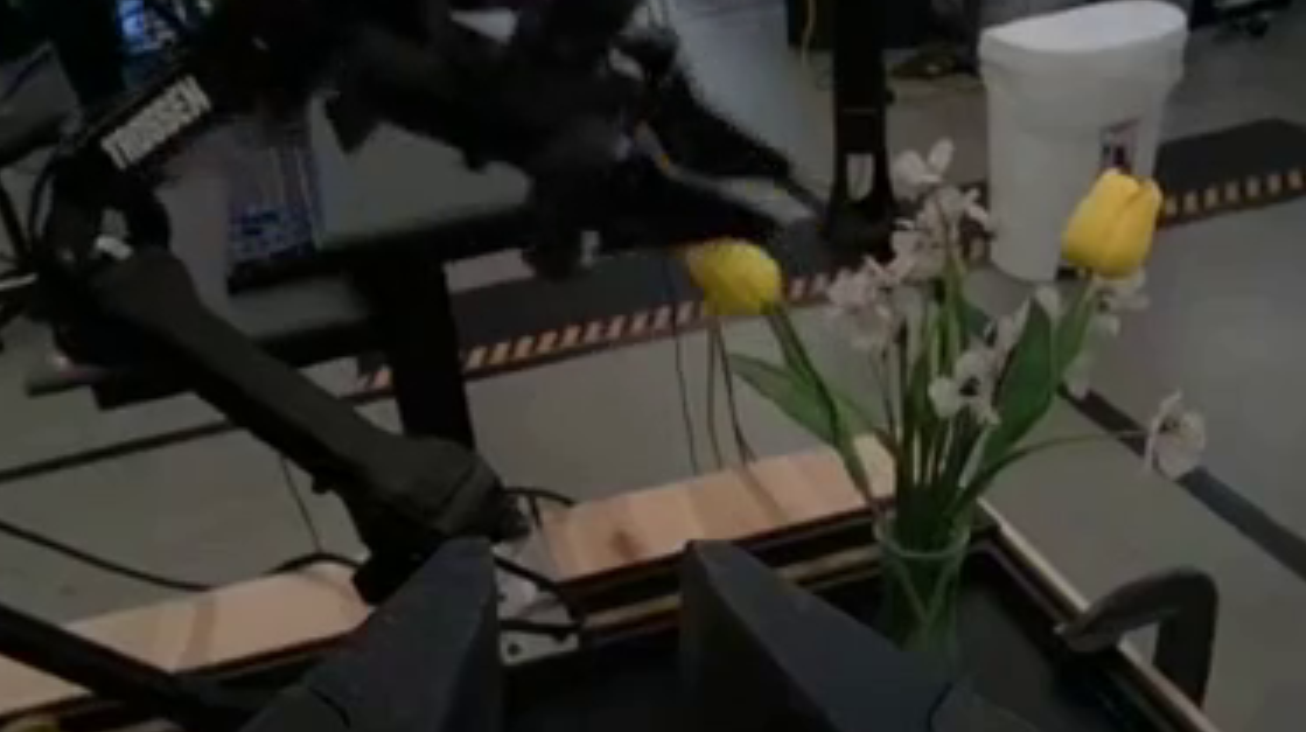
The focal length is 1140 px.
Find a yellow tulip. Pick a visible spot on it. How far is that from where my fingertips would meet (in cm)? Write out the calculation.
Where the fingertips would meet: pixel (598, 582), depth ≈ 10.9 cm
Yellow tulip: pixel (1115, 222), depth ≈ 50.7 cm
Ahead = object depth - fingertip depth = 50.7 - 10.9 = 39.8 cm
Right of the fingertips ≈ 27.2 cm
Down from the fingertips ≈ -9.4 cm
Straight-line distance = √(ahead² + right² + down²) = √(39.8² + 27.2² + (-9.4)²) = 49.1 cm
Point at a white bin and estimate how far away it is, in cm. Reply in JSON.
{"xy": [1083, 68], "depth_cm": 258.8}
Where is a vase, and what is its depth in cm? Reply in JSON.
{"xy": [926, 544], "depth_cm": 57.8}
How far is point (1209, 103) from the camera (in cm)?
376.3
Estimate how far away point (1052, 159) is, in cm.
273.6
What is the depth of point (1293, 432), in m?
2.210
